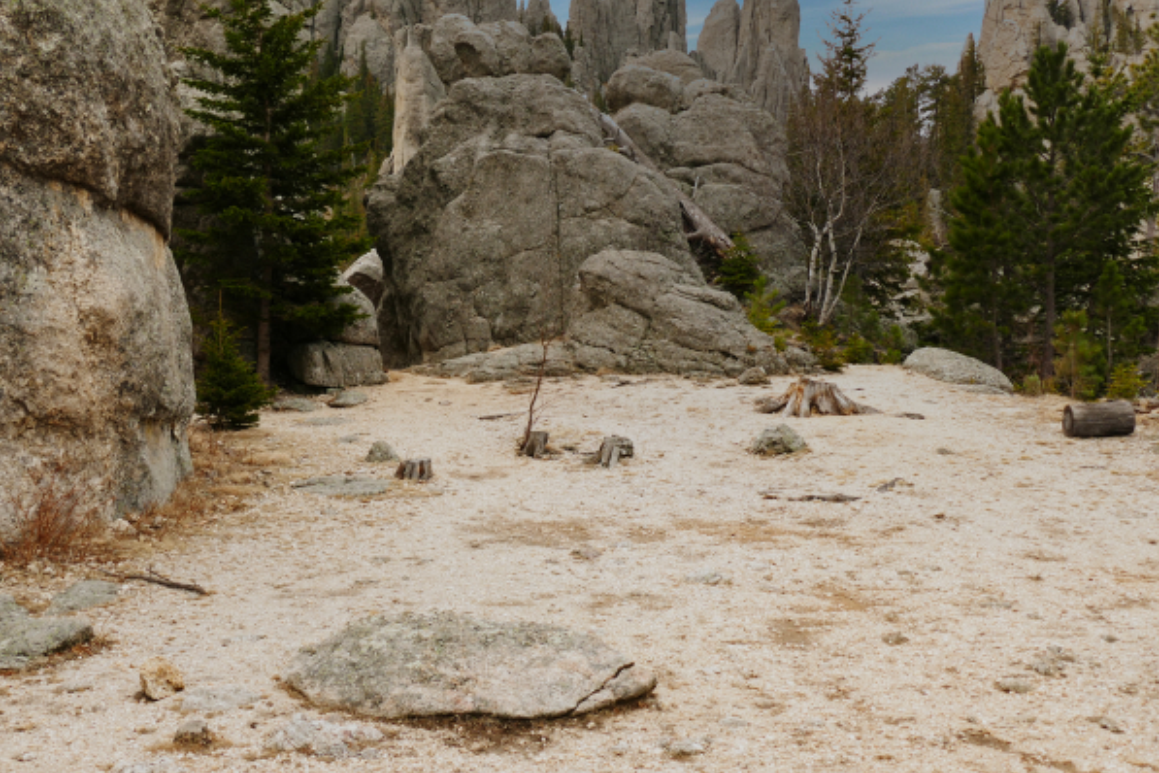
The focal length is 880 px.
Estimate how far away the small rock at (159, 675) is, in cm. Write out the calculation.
Opposite edges: (139, 680), (184, 680)
Physical size ≈ 21.9 cm
Apparent size = 184 - 139 = 45 px
Distance from the camera = focal length * physical size / apparent size = 880 * 21.9 / 45 = 428.3 cm
